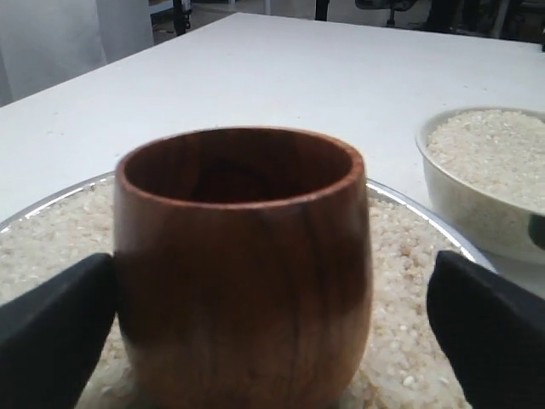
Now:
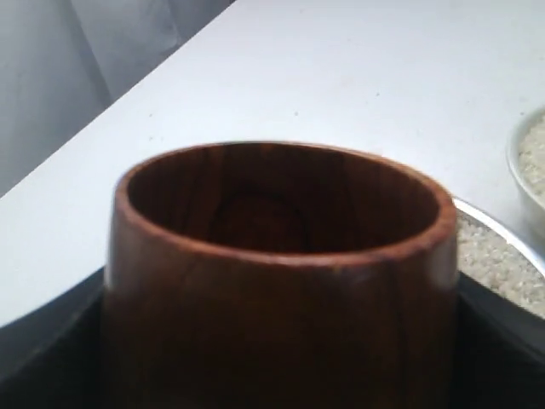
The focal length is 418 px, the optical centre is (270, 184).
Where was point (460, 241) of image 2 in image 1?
[371, 215]
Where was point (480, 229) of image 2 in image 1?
[391, 204]
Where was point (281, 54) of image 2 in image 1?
[208, 81]
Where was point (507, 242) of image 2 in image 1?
[417, 214]
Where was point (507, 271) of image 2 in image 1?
[417, 237]
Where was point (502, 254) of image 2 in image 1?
[413, 223]
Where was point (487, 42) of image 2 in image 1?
[398, 90]
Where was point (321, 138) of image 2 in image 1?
hidden
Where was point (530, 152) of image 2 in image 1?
[437, 142]
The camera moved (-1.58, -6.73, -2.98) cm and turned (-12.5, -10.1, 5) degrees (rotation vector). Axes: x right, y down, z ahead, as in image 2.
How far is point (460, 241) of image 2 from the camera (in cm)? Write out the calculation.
Same point in image 1: (371, 215)
Lens distortion: small
Without the rotation = (371, 215) rotated by (12.5, 10.1, -5) degrees = (453, 109)
Parallax in y = 109 - 241 = -132 px
Pixels from centre = 109 - 184 = -75 px
Depth = (focal length × move down - pixels from centre × move ahead) / parallax = (418 × (-6.73) - (-75) × (-2.98)) / (-132) = (-2813.14 - 223.5) / (-132) = -3036.64 / (-132) = 23.0 cm
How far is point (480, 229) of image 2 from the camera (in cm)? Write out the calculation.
Same point in image 1: (391, 204)
Lens distortion: small
Without the rotation = (391, 204) rotated by (12.5, 10.1, -5) degrees = (476, 95)
Parallax in y = 95 - 229 = -134 px
Pixels from centre = 95 - 184 = -89 px
Depth = (focal length × move down - pixels from centre × move ahead) / parallax = (418 × (-6.73) - (-89) × (-2.98)) / (-134) = (-2813.14 - 265.22) / (-134) = -3078.36 / (-134) = 23.0 cm
